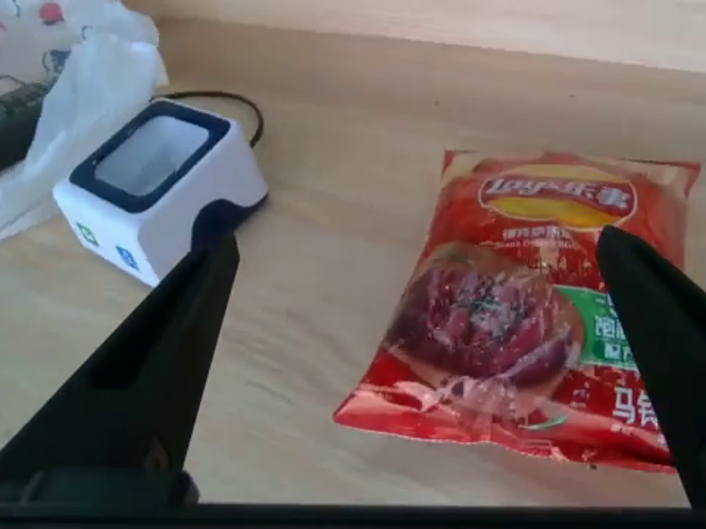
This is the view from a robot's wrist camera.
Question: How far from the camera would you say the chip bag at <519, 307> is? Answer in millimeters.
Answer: 195 mm

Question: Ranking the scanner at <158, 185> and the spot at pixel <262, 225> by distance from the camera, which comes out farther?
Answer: the spot at pixel <262, 225>

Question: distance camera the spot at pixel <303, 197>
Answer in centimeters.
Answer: 36.1 cm

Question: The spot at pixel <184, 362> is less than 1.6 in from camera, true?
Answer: nope

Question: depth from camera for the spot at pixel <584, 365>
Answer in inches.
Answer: 7.1 in

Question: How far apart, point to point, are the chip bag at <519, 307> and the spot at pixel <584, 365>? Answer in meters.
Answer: 0.033 m

